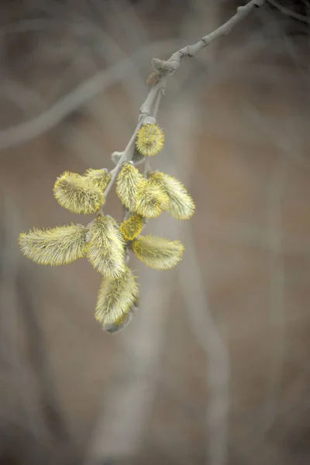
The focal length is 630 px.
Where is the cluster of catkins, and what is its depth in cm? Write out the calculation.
Pixel: (111, 234)
Edges: (96, 318), (163, 133)
Apparent size = √((163 - 96)² + (318 - 133)²) = 197 px
True size ≈ 9.8 cm
Depth = focal length × true size / apparent size = 630 × 9.8 / 197 = 31.3 cm
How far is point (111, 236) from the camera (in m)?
0.306
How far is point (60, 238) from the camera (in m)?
0.307
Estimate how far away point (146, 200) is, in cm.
31.2
